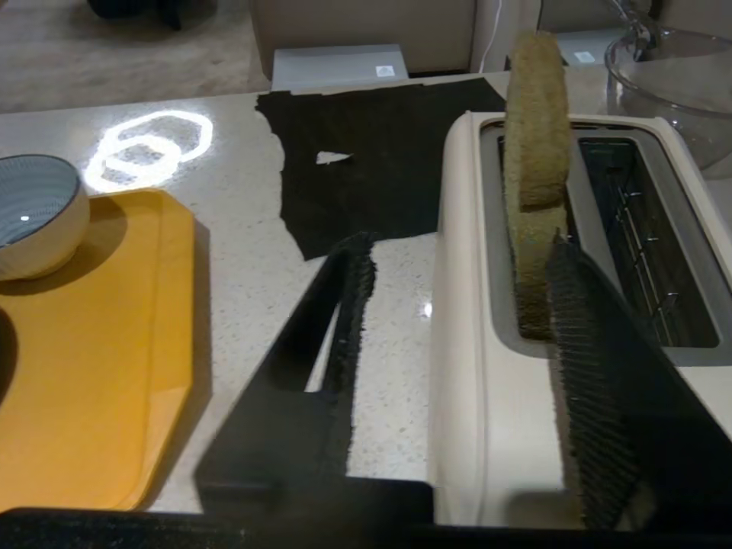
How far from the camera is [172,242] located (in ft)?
1.346

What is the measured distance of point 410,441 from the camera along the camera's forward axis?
0.316 m

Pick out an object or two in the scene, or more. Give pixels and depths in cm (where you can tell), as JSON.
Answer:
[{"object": "glass bowl", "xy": [696, 85]}, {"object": "cream toaster", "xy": [472, 305], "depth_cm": 18.0}, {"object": "pale green bread", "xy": [535, 130], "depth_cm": 15.4}]

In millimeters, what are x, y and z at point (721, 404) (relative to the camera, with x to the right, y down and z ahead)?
(115, 42, 147)

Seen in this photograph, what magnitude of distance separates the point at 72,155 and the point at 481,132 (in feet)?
1.550

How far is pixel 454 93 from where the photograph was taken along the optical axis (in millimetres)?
600

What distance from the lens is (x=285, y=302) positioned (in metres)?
0.399

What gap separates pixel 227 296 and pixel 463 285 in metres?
0.265

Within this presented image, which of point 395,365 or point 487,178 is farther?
point 395,365

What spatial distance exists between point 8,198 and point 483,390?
1.488ft

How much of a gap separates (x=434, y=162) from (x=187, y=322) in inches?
11.49

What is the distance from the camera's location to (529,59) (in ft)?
0.543

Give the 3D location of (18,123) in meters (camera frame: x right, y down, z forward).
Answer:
(-0.393, -0.172, 0.593)

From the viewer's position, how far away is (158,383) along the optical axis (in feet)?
1.067

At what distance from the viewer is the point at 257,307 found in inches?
15.63

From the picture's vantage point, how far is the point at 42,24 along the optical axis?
114.81 inches

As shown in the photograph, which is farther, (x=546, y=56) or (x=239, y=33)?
(x=239, y=33)
